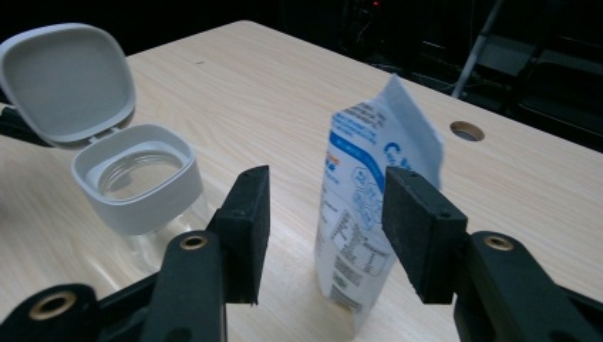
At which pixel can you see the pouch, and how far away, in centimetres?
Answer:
363,214, 17.1 cm
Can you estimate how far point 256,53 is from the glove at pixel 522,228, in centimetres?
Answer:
no glove visible
